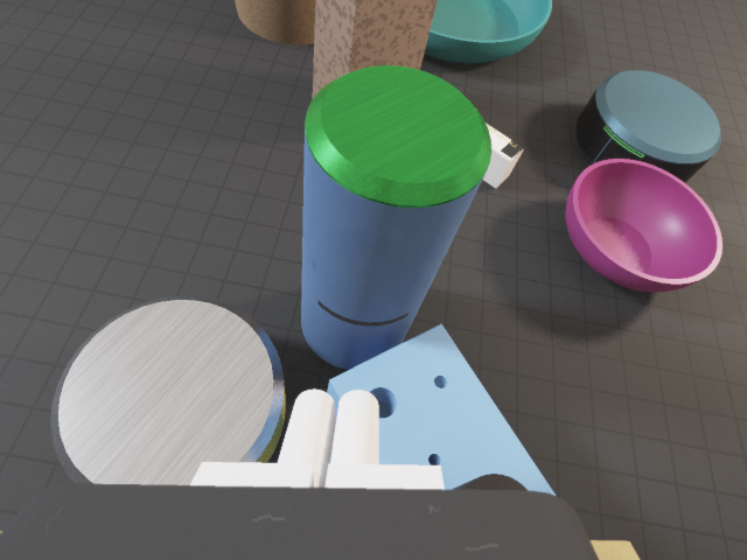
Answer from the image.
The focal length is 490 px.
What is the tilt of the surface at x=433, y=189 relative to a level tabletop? 45°
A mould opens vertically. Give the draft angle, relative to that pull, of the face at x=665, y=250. 51°
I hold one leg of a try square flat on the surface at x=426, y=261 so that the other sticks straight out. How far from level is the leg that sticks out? 0°
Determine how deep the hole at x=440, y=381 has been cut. 0.4cm
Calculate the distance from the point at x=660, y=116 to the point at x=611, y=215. 7.3cm
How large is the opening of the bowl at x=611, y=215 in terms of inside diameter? 8.0cm
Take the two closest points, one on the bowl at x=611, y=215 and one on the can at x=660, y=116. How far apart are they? 0.8cm
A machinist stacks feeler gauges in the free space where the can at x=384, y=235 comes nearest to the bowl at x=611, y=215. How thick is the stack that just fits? 10.1cm
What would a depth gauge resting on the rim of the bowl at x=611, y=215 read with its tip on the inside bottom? 2.9cm
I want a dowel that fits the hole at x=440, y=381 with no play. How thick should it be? 0.5cm
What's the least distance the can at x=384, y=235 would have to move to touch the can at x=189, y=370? 1.8cm
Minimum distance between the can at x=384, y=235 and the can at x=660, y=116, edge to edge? 17.5cm
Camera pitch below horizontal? 59°
